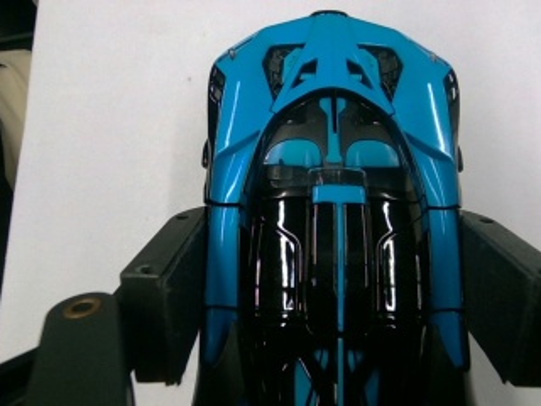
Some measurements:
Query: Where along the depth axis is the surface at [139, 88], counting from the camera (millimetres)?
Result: Depth: 152 millimetres.
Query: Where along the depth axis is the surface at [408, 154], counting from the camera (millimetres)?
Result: Depth: 80 millimetres.
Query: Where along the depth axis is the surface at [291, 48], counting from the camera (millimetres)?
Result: Depth: 91 millimetres.
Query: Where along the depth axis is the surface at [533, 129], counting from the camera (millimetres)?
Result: Depth: 134 millimetres.
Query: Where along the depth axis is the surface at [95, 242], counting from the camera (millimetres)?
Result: Depth: 140 millimetres.
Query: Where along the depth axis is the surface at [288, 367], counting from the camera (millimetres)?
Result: Depth: 71 millimetres.
